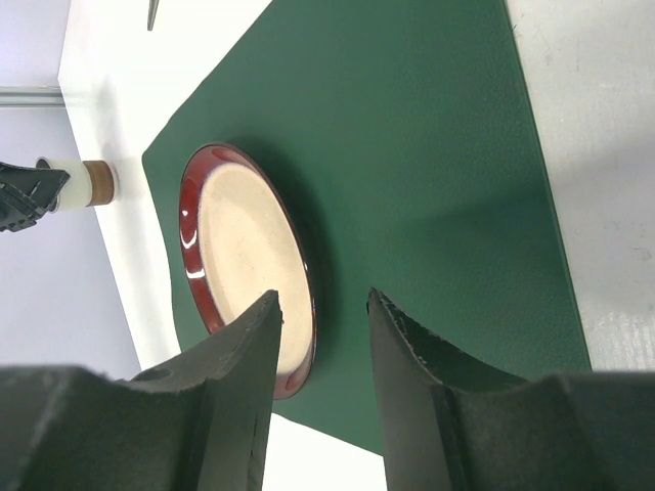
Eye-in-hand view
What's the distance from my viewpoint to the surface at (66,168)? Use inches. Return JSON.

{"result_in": 20.8}

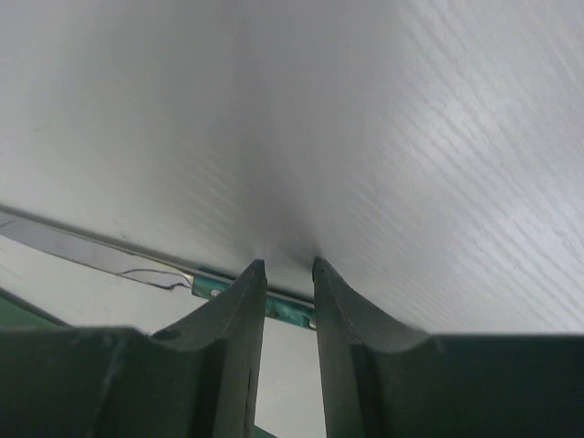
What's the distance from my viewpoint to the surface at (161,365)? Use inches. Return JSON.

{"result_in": 1.7}

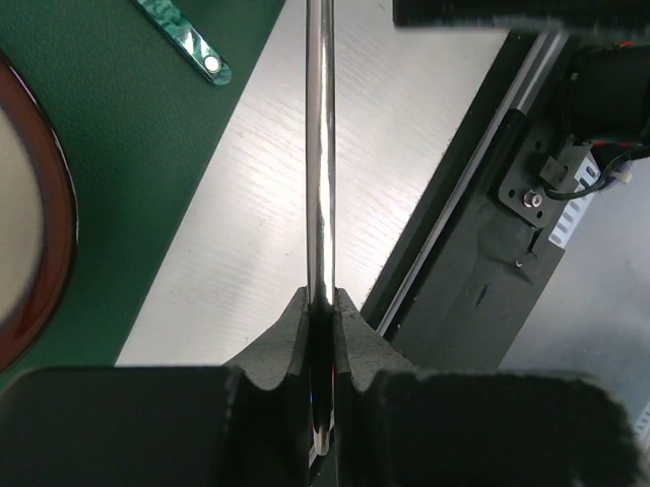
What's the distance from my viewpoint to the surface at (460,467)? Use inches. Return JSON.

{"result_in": 1.2}

